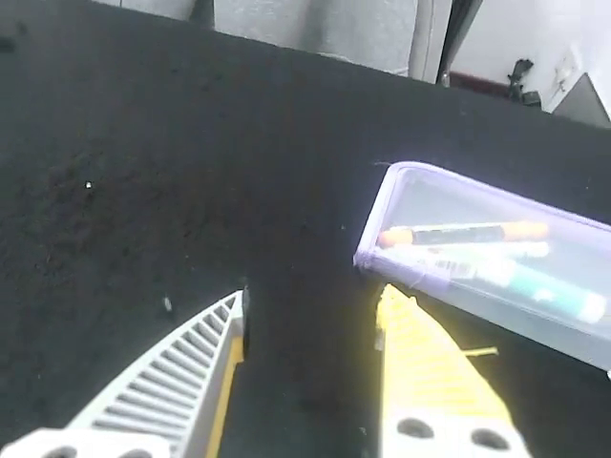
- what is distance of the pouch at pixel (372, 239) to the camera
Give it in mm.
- About 291 mm from the camera.
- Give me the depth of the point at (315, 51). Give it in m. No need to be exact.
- Looks like 0.66 m.
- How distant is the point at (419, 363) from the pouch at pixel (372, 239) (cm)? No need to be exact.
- They're about 20 cm apart.
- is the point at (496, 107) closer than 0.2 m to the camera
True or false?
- false
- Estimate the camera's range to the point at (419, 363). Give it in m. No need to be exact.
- 0.10 m or so.
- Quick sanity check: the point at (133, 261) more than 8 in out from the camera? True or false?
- true
